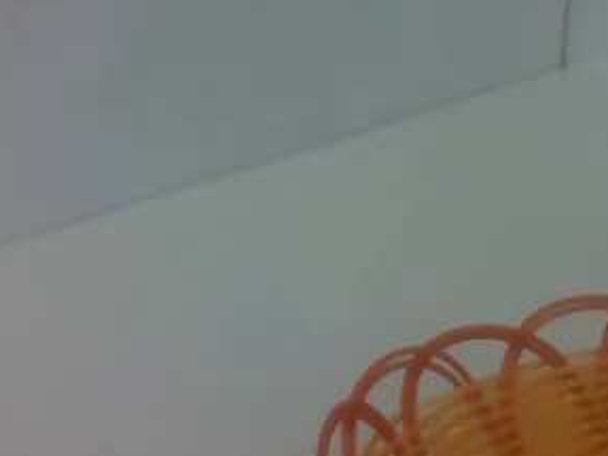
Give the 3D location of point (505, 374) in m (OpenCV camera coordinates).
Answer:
(0.049, 0.036, 0.318)

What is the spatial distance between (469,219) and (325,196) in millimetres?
60

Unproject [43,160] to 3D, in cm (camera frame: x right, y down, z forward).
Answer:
(-9.6, -2.5, 47.9)

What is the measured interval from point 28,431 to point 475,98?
33.8cm

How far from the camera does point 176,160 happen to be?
0.52 m

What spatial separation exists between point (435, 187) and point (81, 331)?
0.584 ft

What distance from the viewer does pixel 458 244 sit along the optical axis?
1.592ft

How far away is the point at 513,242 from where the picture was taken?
1.599ft

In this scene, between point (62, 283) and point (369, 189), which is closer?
point (62, 283)

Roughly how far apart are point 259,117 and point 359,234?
81mm

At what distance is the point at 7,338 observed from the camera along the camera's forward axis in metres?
0.42

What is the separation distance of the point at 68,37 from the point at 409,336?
16.6 centimetres

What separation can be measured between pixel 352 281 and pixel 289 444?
10.3 centimetres

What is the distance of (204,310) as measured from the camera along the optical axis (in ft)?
1.43

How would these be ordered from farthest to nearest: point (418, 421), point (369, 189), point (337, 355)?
point (369, 189), point (337, 355), point (418, 421)

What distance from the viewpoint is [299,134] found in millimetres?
566

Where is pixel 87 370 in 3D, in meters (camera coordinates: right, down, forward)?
(-0.067, 0.044, 0.402)

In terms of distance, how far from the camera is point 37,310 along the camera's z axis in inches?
17.24

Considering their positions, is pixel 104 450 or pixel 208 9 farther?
pixel 208 9

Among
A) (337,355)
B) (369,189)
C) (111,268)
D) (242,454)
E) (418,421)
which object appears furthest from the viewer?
(369,189)

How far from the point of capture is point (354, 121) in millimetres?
588

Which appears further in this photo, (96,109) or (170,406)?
(96,109)

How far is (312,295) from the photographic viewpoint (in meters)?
0.45
